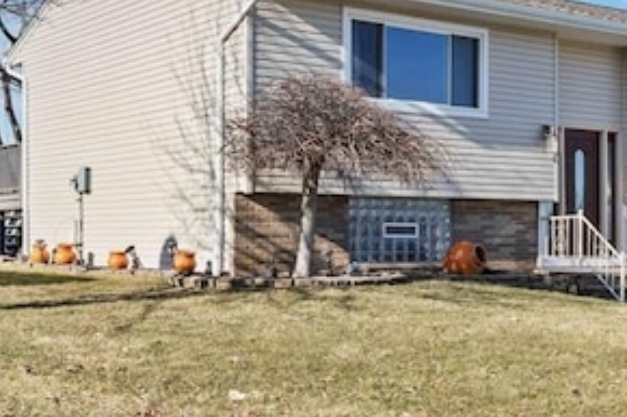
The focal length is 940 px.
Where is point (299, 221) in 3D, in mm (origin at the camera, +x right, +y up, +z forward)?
(-165, -162, 12272)

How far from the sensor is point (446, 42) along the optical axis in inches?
519

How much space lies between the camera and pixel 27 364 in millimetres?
6577

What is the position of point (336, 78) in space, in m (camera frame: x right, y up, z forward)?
(0.30, 1.69, 12.26)

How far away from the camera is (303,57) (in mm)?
12137

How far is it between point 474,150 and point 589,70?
3074 millimetres

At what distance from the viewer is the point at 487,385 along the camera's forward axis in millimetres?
6321

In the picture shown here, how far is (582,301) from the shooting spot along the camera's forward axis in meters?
11.5

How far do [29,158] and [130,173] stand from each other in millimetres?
3785

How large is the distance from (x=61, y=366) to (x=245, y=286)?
4656 millimetres

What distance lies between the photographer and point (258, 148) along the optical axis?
11.3 metres

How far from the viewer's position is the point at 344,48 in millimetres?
12364

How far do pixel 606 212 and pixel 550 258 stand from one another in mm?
1726

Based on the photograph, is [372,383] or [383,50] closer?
[372,383]

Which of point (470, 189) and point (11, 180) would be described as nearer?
point (470, 189)

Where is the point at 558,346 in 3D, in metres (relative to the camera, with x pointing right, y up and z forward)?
(2.06, -1.17, 7.81)

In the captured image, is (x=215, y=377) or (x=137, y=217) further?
(x=137, y=217)

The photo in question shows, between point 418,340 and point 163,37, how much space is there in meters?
7.40

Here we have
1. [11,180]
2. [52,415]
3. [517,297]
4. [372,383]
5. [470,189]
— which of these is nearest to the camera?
[52,415]

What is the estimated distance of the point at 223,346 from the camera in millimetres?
7403

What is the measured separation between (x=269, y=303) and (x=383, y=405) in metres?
4.14

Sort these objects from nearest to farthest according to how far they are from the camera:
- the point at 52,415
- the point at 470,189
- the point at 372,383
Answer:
the point at 52,415 → the point at 372,383 → the point at 470,189

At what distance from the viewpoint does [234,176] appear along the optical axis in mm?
11838
